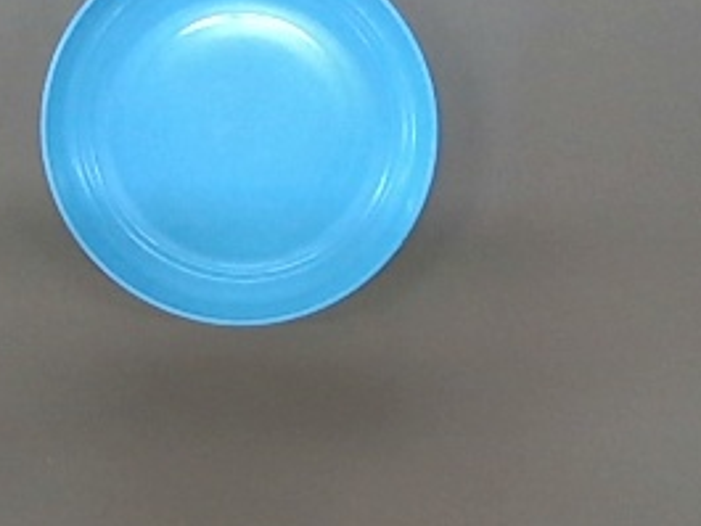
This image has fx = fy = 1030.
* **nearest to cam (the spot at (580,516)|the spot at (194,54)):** The spot at (194,54)
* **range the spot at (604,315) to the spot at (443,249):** 3.8 inches
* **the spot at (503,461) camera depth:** 23.1 inches
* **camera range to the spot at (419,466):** 23.0 inches
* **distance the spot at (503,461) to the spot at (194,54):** 11.1 inches
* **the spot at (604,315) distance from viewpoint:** 22.4 inches
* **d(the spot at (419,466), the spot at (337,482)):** 1.9 inches
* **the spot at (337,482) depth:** 22.9 inches
